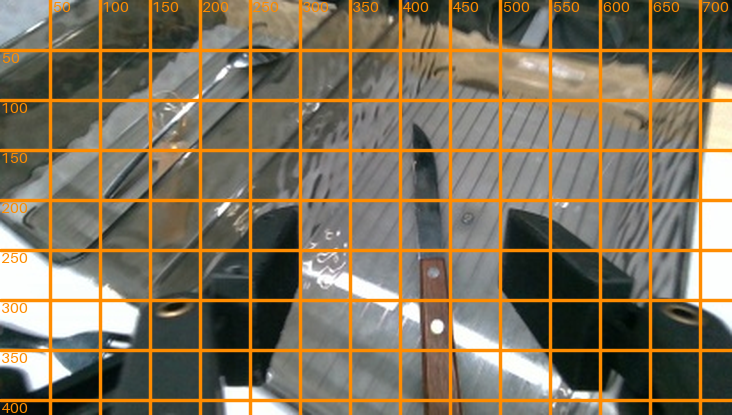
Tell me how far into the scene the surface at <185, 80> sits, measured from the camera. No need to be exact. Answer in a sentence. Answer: Its depth is about 322 millimeters.
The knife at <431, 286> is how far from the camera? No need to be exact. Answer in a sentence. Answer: That's 190 millimeters.
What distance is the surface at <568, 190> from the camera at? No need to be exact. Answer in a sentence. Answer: That's 226 millimeters.
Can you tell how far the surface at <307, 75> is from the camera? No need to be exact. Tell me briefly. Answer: About 222 millimeters from the camera.
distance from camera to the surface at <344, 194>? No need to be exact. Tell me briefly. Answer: 239 millimeters from the camera.
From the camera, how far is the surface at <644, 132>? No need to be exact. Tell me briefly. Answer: Around 244 millimeters.
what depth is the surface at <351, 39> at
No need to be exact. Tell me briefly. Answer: About 248 millimeters from the camera.
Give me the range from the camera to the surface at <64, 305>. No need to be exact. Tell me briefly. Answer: About 217 millimeters.
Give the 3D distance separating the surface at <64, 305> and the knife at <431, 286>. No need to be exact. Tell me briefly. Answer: Just about 207 millimeters.
